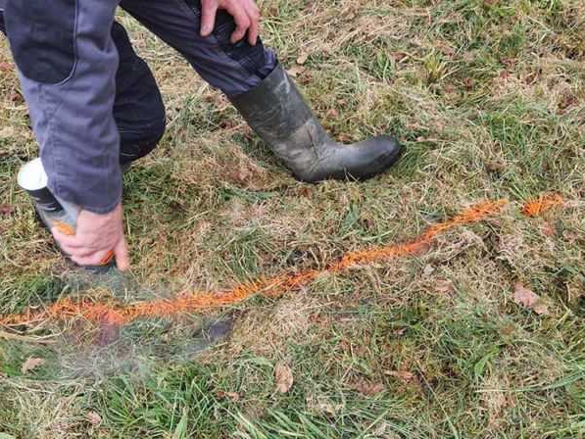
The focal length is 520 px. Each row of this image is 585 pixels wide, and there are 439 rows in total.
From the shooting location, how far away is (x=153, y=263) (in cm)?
253

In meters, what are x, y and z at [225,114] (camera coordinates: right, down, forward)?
(-0.40, -0.63, 3.13)

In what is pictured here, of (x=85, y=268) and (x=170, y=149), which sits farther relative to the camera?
(x=170, y=149)

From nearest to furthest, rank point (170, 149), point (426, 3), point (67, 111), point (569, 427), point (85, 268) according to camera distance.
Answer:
point (67, 111)
point (569, 427)
point (85, 268)
point (170, 149)
point (426, 3)

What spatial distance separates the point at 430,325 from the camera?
2.25 m

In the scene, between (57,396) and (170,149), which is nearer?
(57,396)

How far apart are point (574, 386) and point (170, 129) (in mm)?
2380

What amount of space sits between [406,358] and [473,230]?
74cm

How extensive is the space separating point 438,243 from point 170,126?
1.65 meters

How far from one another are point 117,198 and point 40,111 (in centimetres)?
30

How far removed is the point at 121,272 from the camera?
8.13ft

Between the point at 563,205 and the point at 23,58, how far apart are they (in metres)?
2.41

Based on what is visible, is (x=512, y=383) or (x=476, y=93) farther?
(x=476, y=93)

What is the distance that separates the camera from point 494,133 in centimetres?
292

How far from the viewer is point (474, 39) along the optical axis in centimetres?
333

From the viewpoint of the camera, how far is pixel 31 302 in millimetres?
2397

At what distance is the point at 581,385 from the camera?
209 centimetres

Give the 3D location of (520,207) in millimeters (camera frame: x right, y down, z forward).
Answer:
(1135, -61, 2618)

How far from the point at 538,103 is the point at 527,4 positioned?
2.65 feet

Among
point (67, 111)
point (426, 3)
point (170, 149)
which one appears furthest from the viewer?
point (426, 3)

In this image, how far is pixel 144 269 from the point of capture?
251 cm

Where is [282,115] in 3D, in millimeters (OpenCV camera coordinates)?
(-48, -507, 2537)

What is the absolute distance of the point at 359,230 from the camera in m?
2.57
